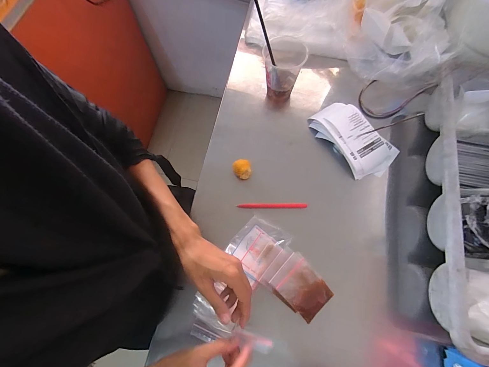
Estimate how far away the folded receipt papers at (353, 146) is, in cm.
49.9
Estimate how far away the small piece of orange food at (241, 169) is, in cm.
49.5
